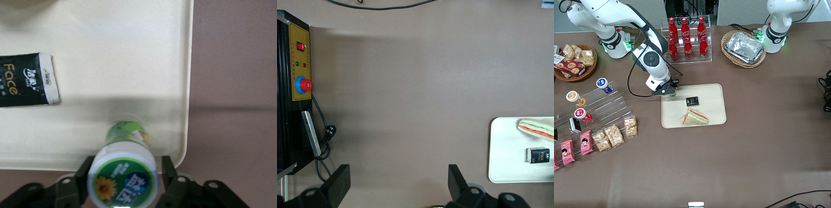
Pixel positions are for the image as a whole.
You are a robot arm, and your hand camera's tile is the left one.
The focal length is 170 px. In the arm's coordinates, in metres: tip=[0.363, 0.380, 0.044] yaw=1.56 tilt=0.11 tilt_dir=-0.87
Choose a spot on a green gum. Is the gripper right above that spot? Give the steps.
Green gum: at (126, 174)
Spot straight below the gripper: (129, 161)
Gap right in the picture ≈ 0.003 m
Gap up in the picture ≈ 0.011 m, ignoring height (the point only appears below the landing spot because of the viewpoint)
Picture right, in the arm's axes = (cos(yaw), sin(yaw)) = (cos(1.56), sin(1.56)) = (0.011, 1.000)
Picture up, in the arm's axes = (-sin(yaw), cos(yaw)) = (-1.000, 0.011)
Move = gap right × picture right + gap up × picture up = 0.003 × (0.011, 1.000) + 0.011 × (-1.000, 0.011) = (-0.011, 0.003) m
New position = tip + move = (0.363, 0.380) + (-0.011, 0.003) = (0.352, 0.383) m
Length of the move = √((-0.011)² + 0.003²) = 0.011 m
Lined up (within 0.02 m)? 0.011 < 0.02, so yes
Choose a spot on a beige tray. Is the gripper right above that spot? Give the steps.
Beige tray: at (130, 57)
Spot straight below the gripper: (129, 161)
Gap right in the picture ≈ -0.004 m
Gap up in the picture ≈ 0.097 m
Picture right, in the arm's axes = (cos(yaw), sin(yaw)) = (cos(1.56), sin(1.56)) = (0.011, 1.000)
Picture up, in the arm's axes = (-sin(yaw), cos(yaw)) = (-1.000, 0.011)
Move = gap right × picture right + gap up × picture up = -0.004 × (0.011, 1.000) + 0.097 × (-1.000, 0.011) = (-0.097, -0.003) m
New position = tip + move = (0.363, 0.380) + (-0.097, -0.003) = (0.266, 0.377) m
Length of the move = √((-0.097)² + (-0.003)²) = 0.097 m
Lined up (within 0.02 m)? 0.097 ≥ 0.02, so no
